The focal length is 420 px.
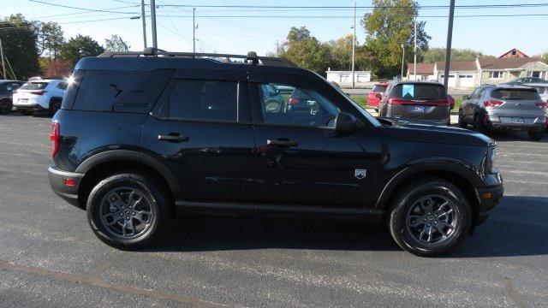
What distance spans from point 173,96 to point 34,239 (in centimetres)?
216

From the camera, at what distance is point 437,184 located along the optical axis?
4102 millimetres

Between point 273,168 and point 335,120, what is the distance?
0.75 meters

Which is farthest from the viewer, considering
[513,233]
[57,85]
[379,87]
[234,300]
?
[379,87]

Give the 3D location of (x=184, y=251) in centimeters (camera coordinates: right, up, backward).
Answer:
(-92, -100, -433)

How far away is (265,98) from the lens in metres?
4.21

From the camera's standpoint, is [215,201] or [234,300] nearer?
[234,300]

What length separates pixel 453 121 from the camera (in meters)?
16.9

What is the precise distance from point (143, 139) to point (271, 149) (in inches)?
49.4

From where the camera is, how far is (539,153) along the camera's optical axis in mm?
10336

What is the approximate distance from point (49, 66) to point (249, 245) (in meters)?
78.2

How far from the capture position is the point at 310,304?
10.9 feet

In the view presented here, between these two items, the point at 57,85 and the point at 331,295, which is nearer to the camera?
the point at 331,295

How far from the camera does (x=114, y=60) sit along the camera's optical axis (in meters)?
4.32

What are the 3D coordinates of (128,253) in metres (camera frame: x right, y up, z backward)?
(-1.47, -1.00, -4.25)

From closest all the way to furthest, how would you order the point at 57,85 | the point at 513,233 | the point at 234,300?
1. the point at 234,300
2. the point at 513,233
3. the point at 57,85

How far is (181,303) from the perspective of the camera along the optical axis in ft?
10.8

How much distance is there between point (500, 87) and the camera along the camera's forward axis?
12.1 m

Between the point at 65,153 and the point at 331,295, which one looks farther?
the point at 65,153

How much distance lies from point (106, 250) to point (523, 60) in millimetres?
84720

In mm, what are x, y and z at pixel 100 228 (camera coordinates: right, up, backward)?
(-1766, -754, -4301)

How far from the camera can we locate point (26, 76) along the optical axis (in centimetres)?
6259

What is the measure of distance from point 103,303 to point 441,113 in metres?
9.68
